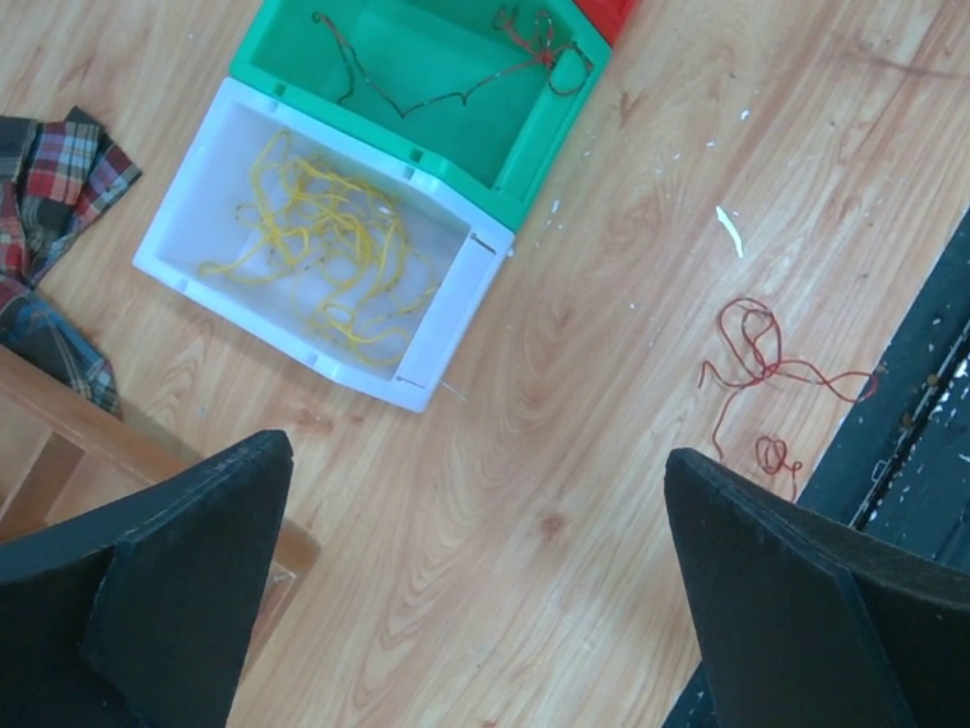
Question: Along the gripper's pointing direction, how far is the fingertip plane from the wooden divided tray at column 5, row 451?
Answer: 15.1 cm

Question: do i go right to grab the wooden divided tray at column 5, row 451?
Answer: nope

